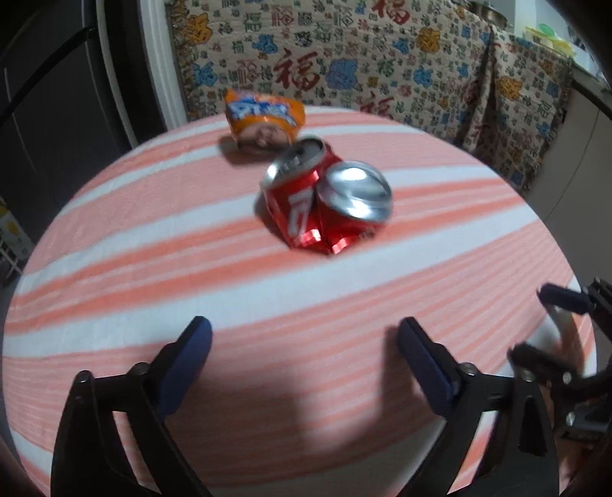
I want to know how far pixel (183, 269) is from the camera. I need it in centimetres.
Estimated at 13.5 centimetres.
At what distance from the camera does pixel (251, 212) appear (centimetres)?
Roughly 16.4 centimetres.
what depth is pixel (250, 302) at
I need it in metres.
Estimated at 0.123 metres.
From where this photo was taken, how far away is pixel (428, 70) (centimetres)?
That's 44.8 centimetres.
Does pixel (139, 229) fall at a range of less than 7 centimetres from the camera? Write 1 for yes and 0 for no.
0
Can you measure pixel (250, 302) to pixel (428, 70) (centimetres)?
It's about 74.1 centimetres.
